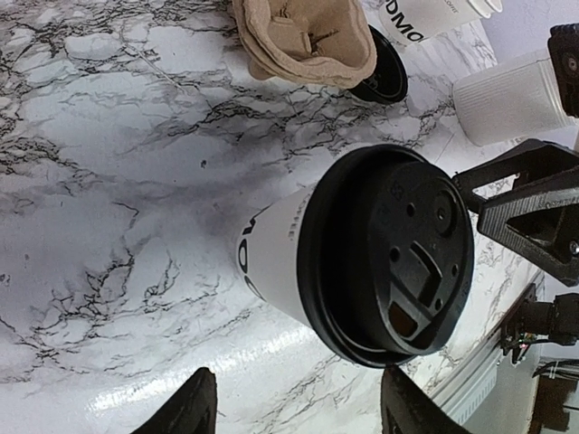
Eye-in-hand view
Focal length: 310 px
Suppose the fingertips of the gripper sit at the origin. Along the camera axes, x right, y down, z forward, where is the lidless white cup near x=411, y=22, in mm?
(126, -273, 175)
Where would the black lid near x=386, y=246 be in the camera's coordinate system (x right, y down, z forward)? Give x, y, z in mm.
(28, 7, 89)
